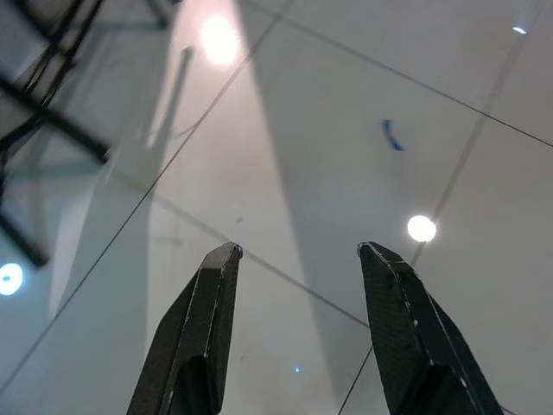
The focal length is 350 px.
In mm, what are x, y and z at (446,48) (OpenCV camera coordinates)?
(421, -395, 896)

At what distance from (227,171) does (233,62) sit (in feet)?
0.988

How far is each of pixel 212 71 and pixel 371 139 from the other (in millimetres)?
441

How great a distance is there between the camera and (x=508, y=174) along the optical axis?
806mm

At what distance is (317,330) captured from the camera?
0.713 meters

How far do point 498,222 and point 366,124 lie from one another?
36.8 centimetres

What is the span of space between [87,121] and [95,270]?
1.233 feet

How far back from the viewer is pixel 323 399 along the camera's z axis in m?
0.675

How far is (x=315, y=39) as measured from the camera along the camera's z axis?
91.8 centimetres

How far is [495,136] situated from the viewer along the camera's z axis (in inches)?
32.63

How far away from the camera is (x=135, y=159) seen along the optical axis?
848 millimetres

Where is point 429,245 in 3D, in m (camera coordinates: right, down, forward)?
(0.324, 0.089, 0.766)

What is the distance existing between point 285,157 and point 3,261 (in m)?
0.692

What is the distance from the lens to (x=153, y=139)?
860 mm

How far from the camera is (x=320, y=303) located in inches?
28.72

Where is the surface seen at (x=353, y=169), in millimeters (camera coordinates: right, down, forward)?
(170, -82, 821)

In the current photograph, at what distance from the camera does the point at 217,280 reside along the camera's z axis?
85 mm

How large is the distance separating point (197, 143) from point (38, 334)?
0.541 meters
